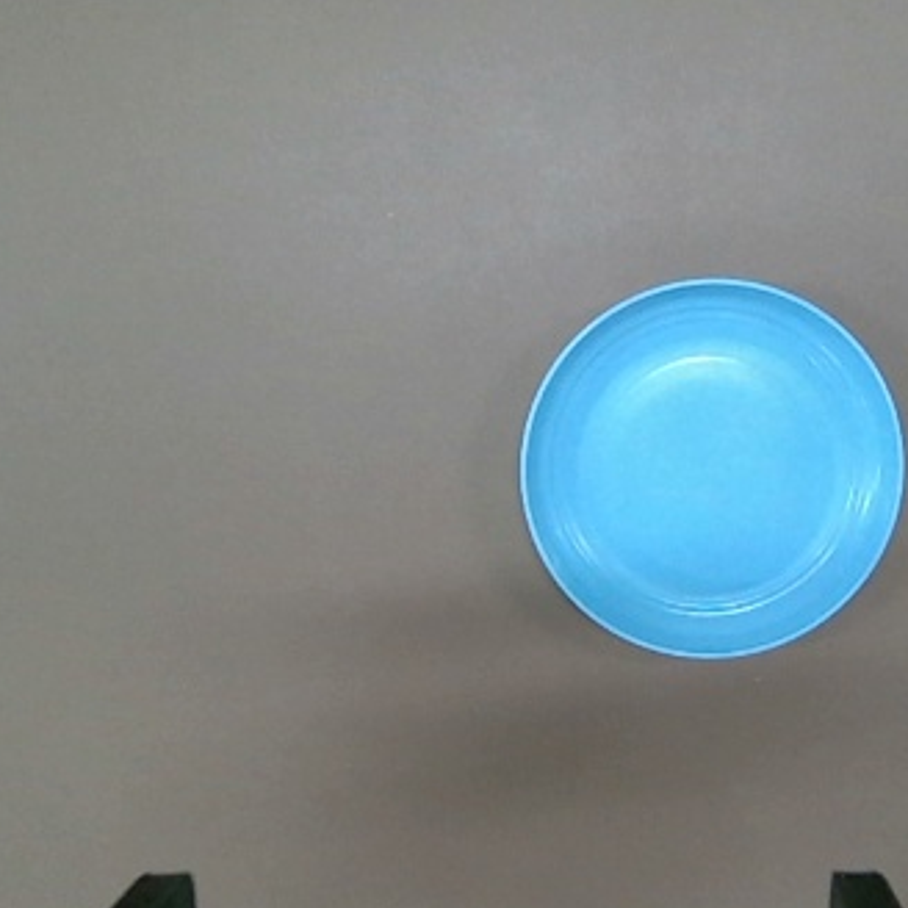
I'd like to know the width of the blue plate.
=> roughly 20 cm
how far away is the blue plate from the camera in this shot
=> It's 57 cm away.
